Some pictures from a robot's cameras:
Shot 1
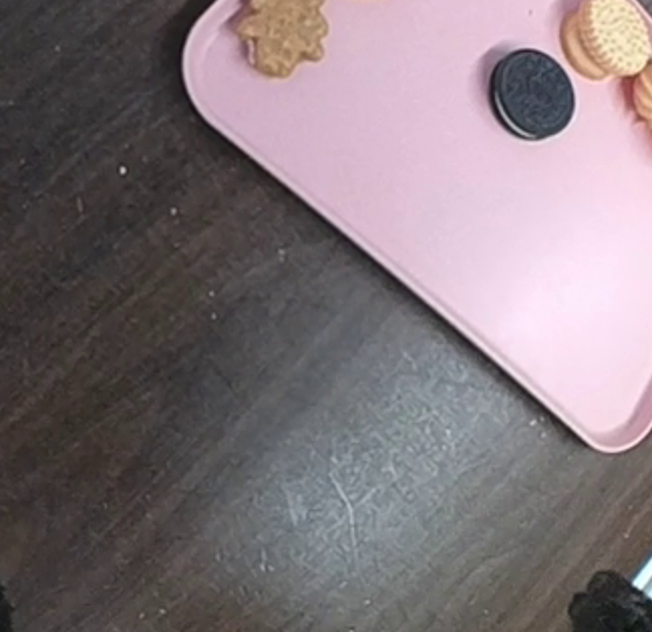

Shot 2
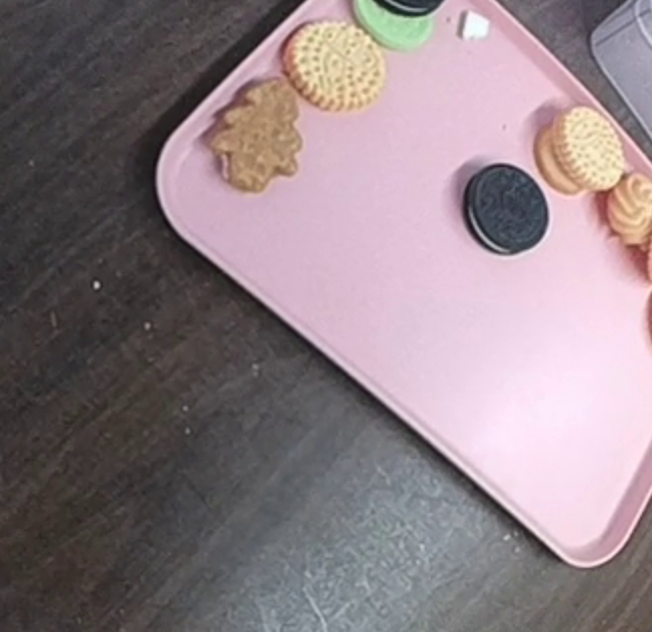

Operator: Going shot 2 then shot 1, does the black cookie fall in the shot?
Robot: No.
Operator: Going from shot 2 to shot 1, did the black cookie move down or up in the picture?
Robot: Up.
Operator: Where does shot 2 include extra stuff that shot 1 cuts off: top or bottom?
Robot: Top.
